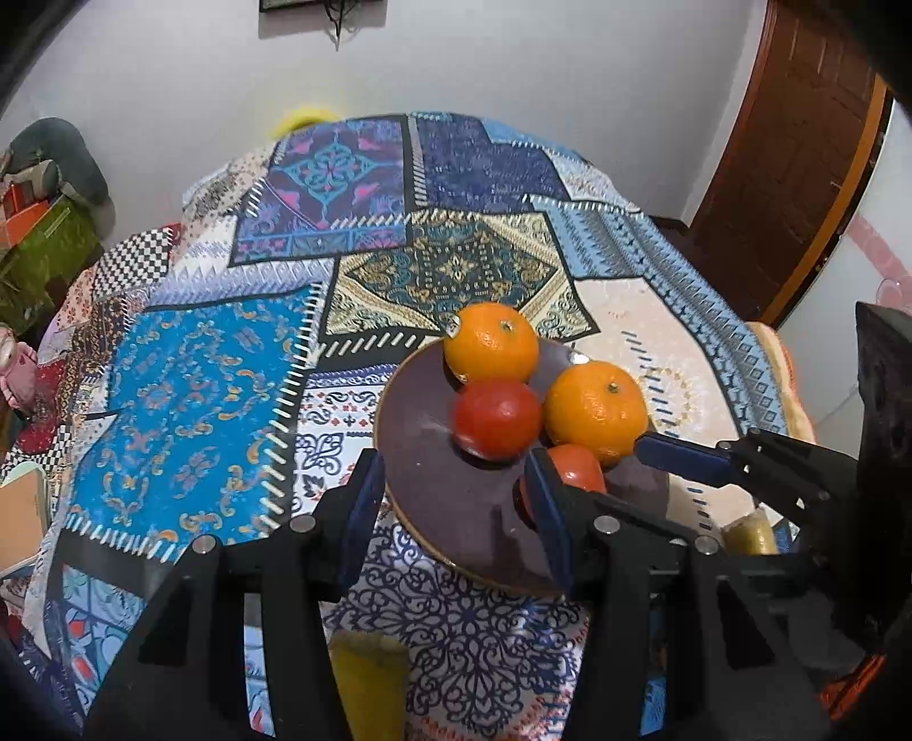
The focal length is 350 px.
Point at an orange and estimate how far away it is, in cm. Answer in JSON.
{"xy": [489, 341], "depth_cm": 21.3}
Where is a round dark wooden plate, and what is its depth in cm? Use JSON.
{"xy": [454, 500], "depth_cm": 18.2}
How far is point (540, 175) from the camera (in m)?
0.433
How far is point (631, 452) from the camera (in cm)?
19.4
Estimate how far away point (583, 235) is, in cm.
38.5
